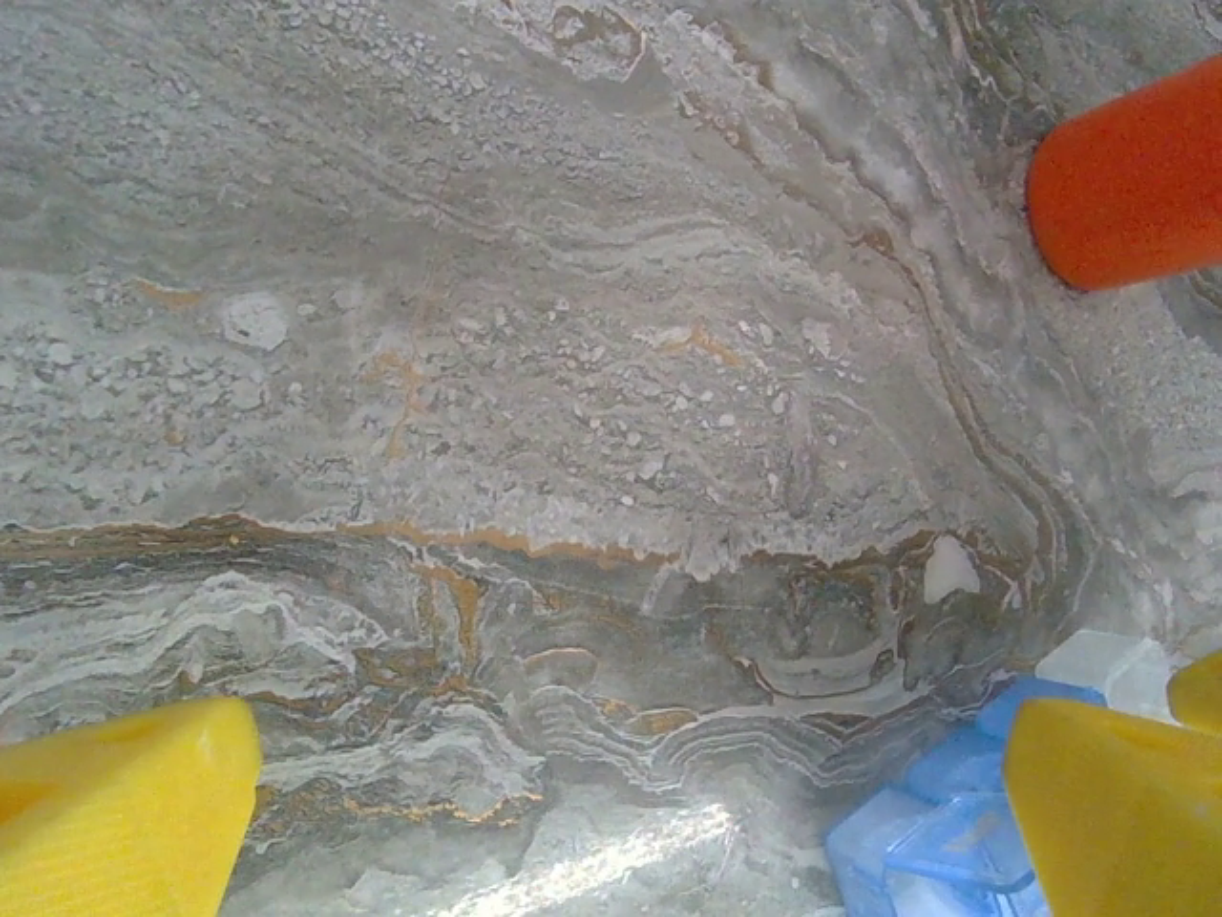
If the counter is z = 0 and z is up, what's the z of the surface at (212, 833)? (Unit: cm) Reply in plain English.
It's 5.3 centimeters up.
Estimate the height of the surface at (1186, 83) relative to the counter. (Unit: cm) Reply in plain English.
It's 4.0 centimeters up.
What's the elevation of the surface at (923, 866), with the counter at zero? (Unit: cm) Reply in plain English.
Its height is 2.2 centimeters.
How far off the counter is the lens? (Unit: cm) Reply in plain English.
The camera is at 14.6 centimeters.
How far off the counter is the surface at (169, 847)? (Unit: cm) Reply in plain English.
It's 5.9 centimeters up.
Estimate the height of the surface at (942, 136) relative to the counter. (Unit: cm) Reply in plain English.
It's 0.0 centimeters up.
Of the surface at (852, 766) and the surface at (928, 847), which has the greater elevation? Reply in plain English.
The surface at (928, 847) is higher.
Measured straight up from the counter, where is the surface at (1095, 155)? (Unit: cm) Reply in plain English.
It's 2.0 centimeters up.
